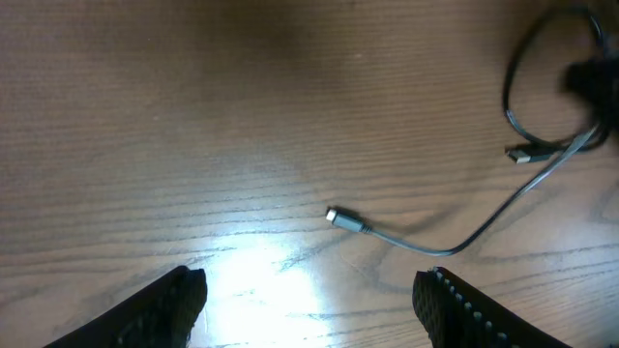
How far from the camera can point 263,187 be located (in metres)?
0.22

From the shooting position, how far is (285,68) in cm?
21.5

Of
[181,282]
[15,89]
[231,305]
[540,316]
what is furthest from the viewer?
[540,316]

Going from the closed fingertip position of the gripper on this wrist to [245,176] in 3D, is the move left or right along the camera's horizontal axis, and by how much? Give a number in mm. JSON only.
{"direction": "left", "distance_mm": 45}

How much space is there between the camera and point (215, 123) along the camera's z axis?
0.686 ft

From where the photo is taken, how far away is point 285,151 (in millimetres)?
223

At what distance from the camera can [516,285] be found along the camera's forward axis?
0.953 ft

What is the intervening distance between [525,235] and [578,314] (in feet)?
0.39

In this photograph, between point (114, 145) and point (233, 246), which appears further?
point (233, 246)

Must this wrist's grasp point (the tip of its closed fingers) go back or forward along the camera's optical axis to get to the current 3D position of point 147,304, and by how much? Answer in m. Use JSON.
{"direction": "back", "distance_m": 0.025}

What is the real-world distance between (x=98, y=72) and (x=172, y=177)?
0.08 m

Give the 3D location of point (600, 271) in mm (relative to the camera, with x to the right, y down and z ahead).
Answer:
(290, 97, 313)

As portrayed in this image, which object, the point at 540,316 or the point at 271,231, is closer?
the point at 271,231

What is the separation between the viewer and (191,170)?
210 millimetres

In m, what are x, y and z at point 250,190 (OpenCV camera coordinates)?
(-0.043, 0.012, 0.221)

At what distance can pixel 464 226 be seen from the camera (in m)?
0.27

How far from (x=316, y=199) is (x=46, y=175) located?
0.17 metres

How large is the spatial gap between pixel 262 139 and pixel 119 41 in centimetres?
10.5

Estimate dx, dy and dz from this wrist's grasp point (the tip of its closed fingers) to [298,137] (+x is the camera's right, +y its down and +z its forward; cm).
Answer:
(-0.9, -6.0, 12.8)

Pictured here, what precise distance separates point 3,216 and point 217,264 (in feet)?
0.43

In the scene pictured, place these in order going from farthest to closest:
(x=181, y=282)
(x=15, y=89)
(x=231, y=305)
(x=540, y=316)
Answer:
(x=540, y=316) → (x=231, y=305) → (x=15, y=89) → (x=181, y=282)

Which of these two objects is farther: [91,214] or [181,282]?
[91,214]

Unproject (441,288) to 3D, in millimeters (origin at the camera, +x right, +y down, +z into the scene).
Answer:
(35, 31, 85)

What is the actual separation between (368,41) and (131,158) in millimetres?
180

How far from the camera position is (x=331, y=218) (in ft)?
0.78

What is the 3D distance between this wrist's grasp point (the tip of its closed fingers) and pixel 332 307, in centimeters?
17.1

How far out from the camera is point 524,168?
0.27 m
